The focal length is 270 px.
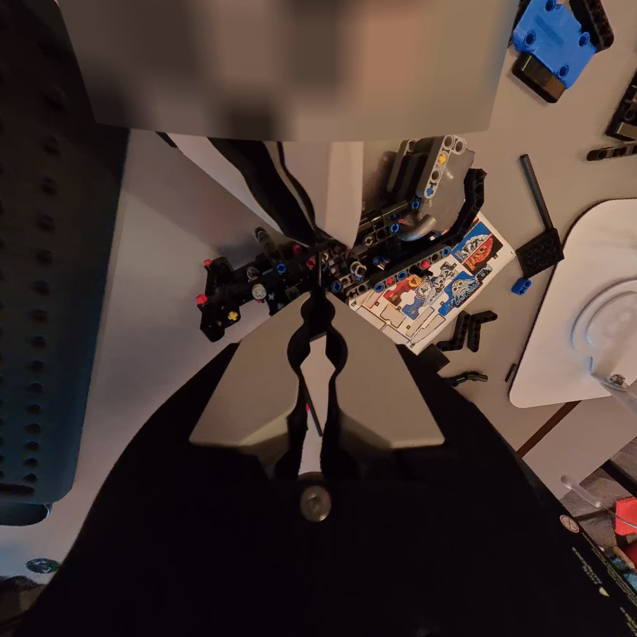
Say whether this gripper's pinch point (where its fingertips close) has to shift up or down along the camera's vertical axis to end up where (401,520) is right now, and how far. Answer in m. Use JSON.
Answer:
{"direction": "down", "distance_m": 0.051}

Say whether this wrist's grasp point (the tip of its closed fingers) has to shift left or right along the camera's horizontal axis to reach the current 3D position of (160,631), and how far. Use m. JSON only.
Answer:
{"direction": "left", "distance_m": 0.022}

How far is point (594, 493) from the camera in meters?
2.039

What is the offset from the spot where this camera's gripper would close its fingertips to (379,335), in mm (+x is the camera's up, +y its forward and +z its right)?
(-21, -54, 22)

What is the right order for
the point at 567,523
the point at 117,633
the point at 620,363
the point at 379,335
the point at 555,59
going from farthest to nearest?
the point at 620,363 > the point at 567,523 > the point at 555,59 > the point at 379,335 > the point at 117,633

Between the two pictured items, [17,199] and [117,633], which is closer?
[117,633]

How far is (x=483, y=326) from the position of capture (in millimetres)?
262

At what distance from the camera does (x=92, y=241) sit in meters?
0.171

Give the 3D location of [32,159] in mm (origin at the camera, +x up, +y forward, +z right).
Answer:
(85, 143, -153)

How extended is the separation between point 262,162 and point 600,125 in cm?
25.8

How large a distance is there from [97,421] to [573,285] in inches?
18.14

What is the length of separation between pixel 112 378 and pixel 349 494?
0.844ft

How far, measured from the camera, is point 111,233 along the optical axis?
0.179m

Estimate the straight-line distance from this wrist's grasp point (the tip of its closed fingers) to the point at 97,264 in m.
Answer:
0.155

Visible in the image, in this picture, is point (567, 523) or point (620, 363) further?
point (620, 363)

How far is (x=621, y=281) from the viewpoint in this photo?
0.256 metres

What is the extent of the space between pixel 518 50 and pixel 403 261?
152 mm

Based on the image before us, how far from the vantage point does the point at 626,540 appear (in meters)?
2.353

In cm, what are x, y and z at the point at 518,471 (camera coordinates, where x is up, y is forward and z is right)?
(-3.3, 5.8, 4.4)

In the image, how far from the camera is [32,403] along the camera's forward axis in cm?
20.7

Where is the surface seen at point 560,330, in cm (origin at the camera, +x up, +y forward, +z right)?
(-1.2, 27.3, 24.8)

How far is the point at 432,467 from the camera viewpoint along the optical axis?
0.059 meters

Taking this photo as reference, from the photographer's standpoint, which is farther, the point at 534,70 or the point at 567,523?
the point at 567,523

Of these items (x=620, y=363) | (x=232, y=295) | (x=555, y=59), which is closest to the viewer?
(x=232, y=295)

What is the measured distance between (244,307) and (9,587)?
0.906 feet

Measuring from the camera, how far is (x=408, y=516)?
48mm

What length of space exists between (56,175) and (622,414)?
2.063ft
